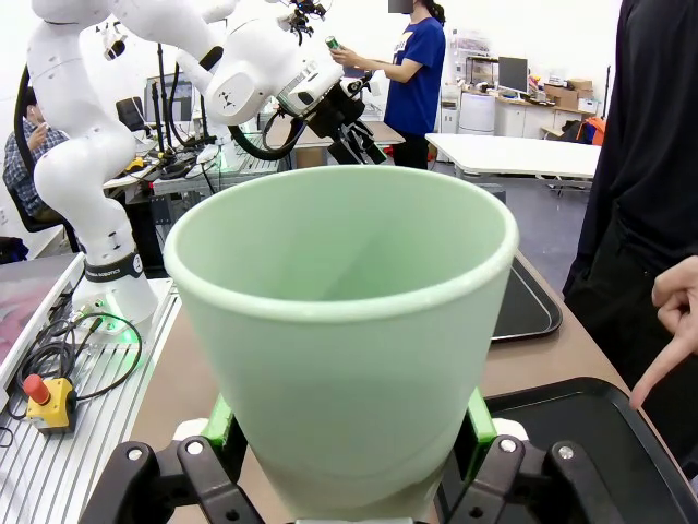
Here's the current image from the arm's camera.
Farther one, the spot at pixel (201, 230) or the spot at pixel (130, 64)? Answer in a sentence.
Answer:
The spot at pixel (130, 64) is the farther one.
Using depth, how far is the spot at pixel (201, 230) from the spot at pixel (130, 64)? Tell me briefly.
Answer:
Straight line: 451.6 centimetres.
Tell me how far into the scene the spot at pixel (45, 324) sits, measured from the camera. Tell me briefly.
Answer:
68.2 centimetres or so.
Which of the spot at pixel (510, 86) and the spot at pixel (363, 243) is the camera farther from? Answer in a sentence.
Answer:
I'd go with the spot at pixel (510, 86).
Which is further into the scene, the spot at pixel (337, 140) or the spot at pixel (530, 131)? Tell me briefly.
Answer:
The spot at pixel (530, 131).
